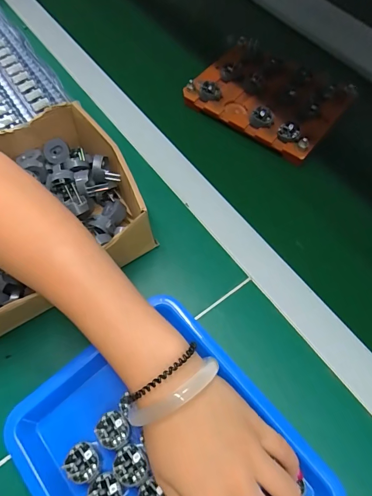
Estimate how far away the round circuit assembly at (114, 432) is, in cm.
28.5
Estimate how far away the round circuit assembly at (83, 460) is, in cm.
27.5
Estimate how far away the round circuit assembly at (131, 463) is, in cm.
27.3
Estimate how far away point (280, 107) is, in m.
0.452
